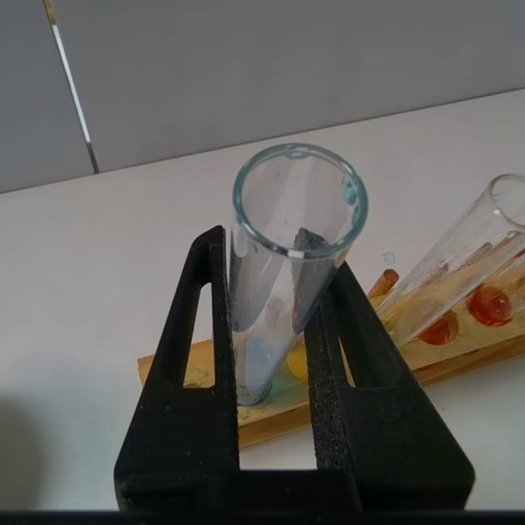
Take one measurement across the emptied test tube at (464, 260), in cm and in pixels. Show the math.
Real span ≈ 1.7 cm
Edge pixels: (441, 237), (484, 280)
Span in pixels = √((484 - 441)² + (280 - 237)²) = 61 px
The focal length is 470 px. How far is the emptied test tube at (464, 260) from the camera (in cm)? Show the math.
Distance = focal length · real span / span in pixels = 470 · 1.7 / 61 = 13.1 cm
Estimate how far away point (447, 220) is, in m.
0.351
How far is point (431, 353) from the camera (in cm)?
20.7
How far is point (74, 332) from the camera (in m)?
0.297
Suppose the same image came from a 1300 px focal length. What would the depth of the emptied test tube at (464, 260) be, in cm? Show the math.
Distance = focal length · real span / span in pixels = 1300 · 1.7 / 61 = 36.2 cm
